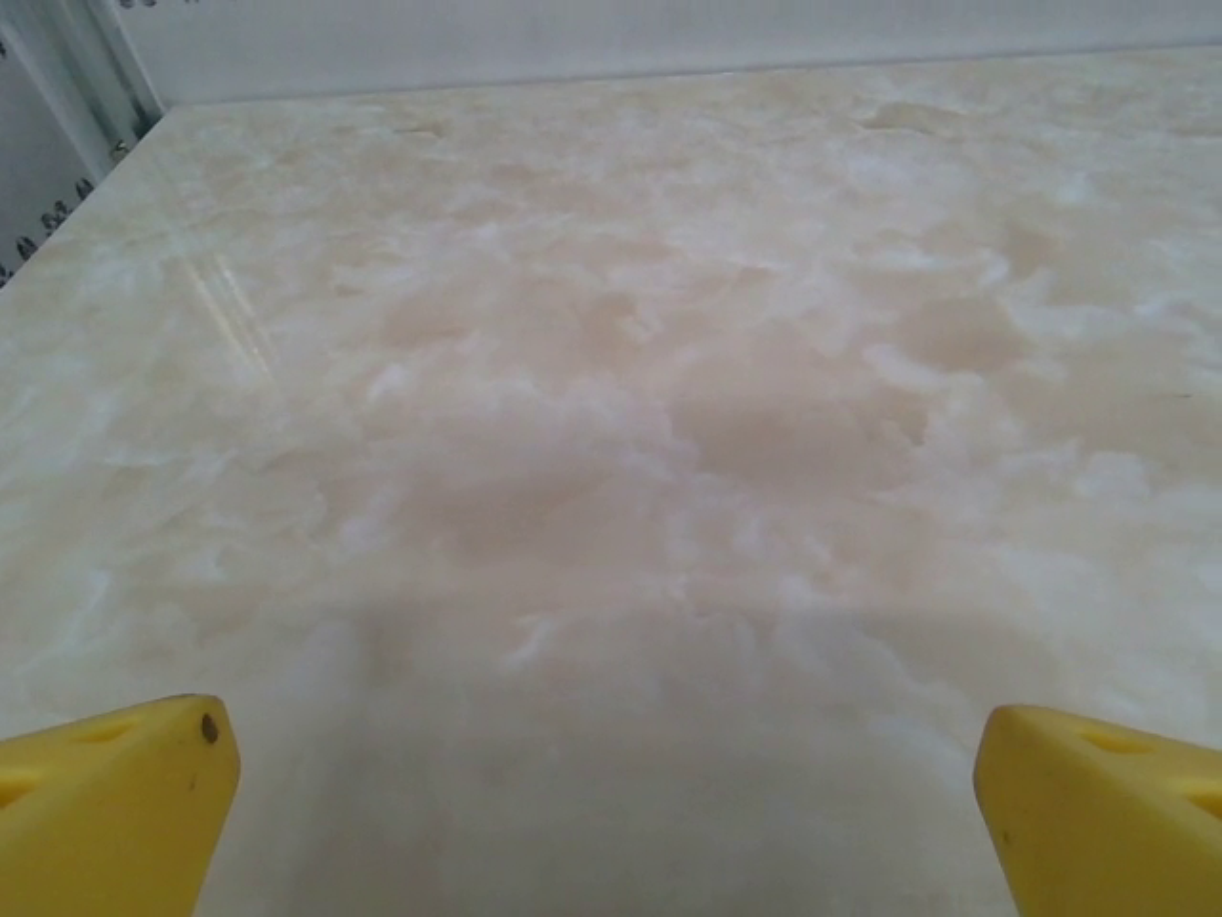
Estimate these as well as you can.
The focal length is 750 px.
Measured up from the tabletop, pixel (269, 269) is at 0.0 centimetres.
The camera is 15.7 centimetres above the tabletop.
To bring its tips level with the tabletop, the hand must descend 6.4 centimetres.
